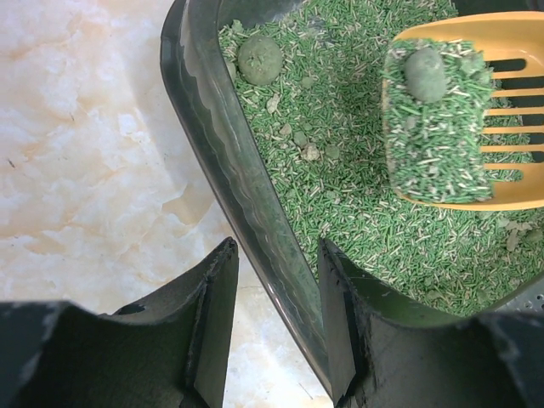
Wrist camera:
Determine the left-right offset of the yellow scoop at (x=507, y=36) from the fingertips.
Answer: The lateral offset of the yellow scoop at (x=507, y=36) from the gripper fingertips is 4.8 in to the right.
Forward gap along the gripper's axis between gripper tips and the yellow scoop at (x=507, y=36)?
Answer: The approach-axis offset between the TCP and the yellow scoop at (x=507, y=36) is 4.1 in.
